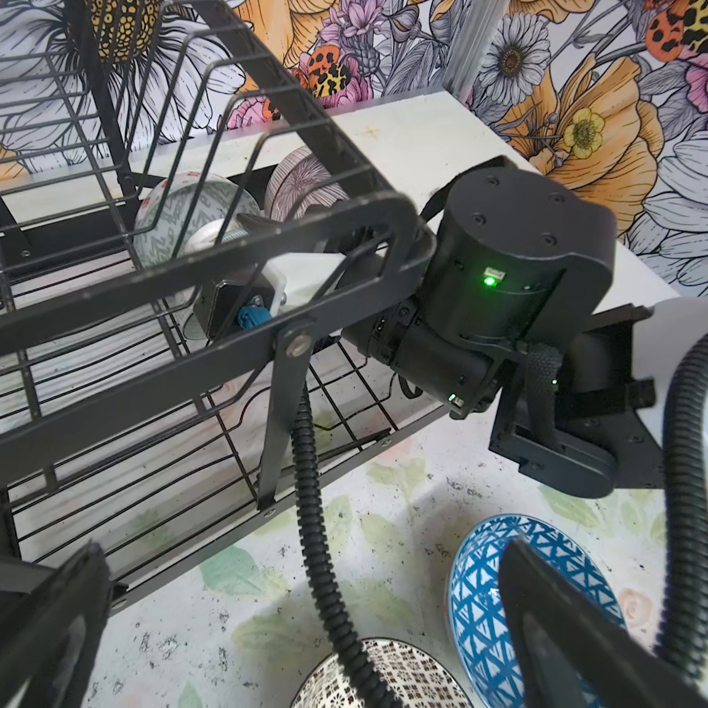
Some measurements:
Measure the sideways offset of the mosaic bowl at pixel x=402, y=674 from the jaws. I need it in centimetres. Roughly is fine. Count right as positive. 6
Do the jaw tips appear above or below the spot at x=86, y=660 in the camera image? above
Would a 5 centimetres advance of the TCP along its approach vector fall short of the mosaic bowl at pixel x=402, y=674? yep
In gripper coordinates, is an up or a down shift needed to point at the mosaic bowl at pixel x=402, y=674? down
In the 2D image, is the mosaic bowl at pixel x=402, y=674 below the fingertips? yep
